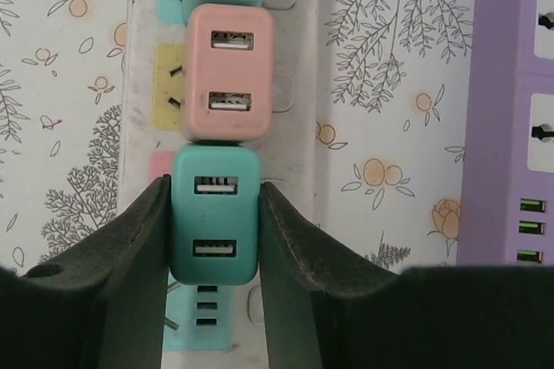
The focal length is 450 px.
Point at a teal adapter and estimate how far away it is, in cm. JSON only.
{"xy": [216, 179], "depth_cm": 13.1}
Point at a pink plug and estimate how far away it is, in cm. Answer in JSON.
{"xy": [230, 54], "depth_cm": 13.1}
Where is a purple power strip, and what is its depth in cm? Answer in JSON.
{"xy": [519, 25], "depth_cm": 19.5}
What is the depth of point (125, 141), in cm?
17.4
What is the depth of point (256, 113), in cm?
13.2
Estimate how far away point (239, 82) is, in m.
0.131
